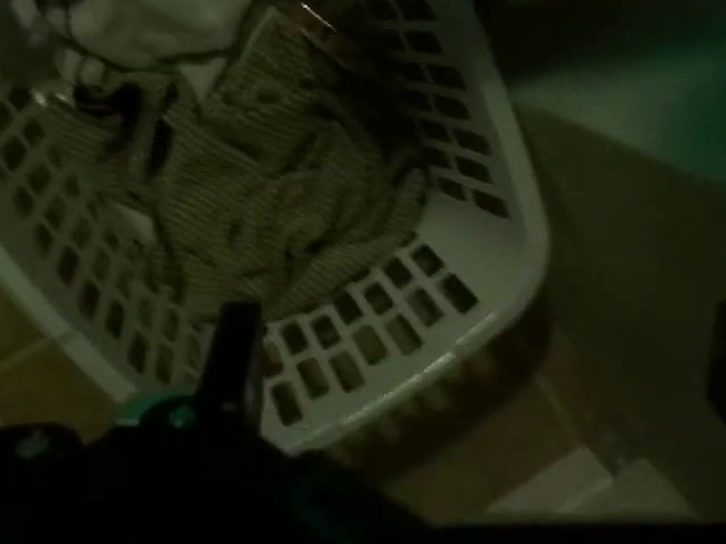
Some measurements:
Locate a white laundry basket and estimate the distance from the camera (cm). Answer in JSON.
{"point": [527, 232], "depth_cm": 79.4}
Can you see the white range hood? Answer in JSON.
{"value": false}
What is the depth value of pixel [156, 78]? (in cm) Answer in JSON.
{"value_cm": 80.2}
